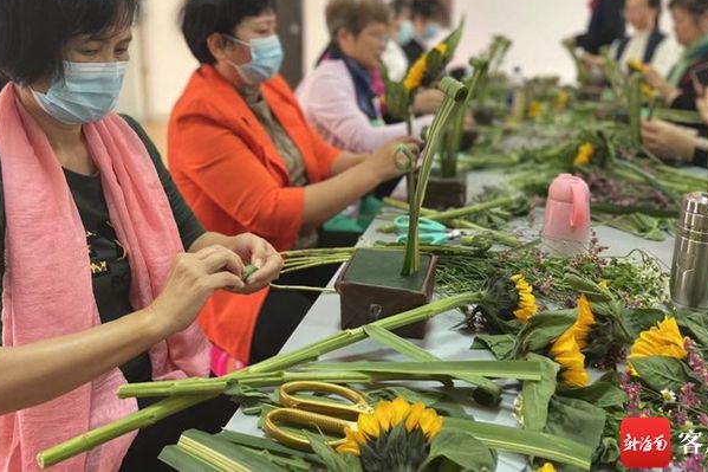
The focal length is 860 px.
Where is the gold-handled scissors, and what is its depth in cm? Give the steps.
Position in the image: (314, 412)
Endpoints: (264, 421), (368, 403)
Span in pixels = sqrt((368 - 264)^2 + (421 - 403)^2) = 106 px
True span: about 11.9 cm
Depth = focal length * true span / span in pixels = 860 * 11.9 / 106 = 96.5 cm
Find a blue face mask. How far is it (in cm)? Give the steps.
Position in the image: (83, 91)
Endpoints: (43, 109), (124, 75)
Span in pixels = sqrt((124 - 43)^2 + (109 - 75)^2) = 88 px
True span: about 11.9 cm
Depth = focal length * true span / span in pixels = 860 * 11.9 / 88 = 116.3 cm
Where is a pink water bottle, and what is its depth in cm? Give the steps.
Position in the image: (567, 215)
Endpoints: (564, 254), (570, 174)
Span in pixels = sqrt((570 - 564)^2 + (254 - 174)^2) = 80 px
True span: about 12.9 cm
Depth = focal length * true span / span in pixels = 860 * 12.9 / 80 = 138.7 cm
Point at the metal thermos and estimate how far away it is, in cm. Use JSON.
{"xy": [700, 250], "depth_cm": 117.4}
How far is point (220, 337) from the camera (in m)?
1.498
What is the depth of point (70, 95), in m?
1.148
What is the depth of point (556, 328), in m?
1.046
